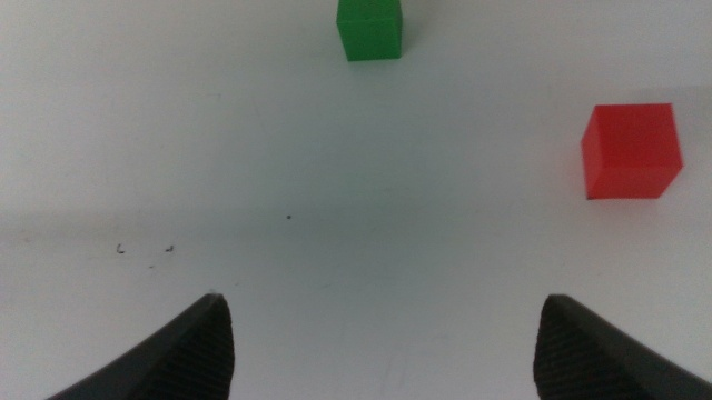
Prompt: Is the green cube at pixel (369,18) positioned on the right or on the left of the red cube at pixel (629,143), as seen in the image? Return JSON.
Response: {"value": "left"}

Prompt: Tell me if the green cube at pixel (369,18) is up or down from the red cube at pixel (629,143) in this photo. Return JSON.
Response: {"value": "up"}

